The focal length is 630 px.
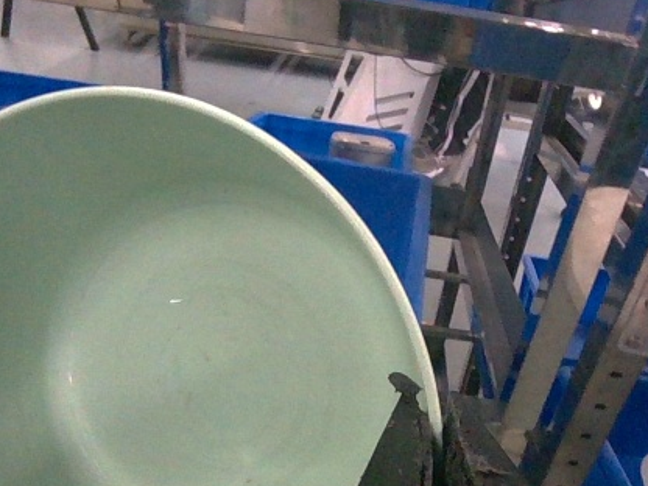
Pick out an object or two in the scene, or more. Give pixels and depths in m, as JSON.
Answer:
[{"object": "pale green bowl", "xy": [130, 365], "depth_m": 0.157}]

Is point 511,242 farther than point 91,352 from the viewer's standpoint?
Yes

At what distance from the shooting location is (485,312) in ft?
3.00

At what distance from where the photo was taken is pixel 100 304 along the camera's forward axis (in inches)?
6.14

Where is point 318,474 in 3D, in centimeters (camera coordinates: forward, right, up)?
(13.8, -0.1, -5.2)

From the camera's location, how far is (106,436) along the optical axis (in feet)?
0.52

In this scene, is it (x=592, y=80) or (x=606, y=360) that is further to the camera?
(x=606, y=360)

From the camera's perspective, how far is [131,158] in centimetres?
12.9

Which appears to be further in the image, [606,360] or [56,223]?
[606,360]

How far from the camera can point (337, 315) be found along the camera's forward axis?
0.13 meters

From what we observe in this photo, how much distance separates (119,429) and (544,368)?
1.797ft

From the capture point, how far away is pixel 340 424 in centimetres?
13.5

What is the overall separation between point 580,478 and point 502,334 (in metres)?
0.21

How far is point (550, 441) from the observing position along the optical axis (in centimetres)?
72.3

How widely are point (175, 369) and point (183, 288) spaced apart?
0.82 inches

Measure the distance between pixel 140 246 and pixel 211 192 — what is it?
1.02 inches

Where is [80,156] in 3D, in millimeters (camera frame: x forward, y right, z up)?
(128, -47, 17)

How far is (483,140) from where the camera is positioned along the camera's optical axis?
1168 mm
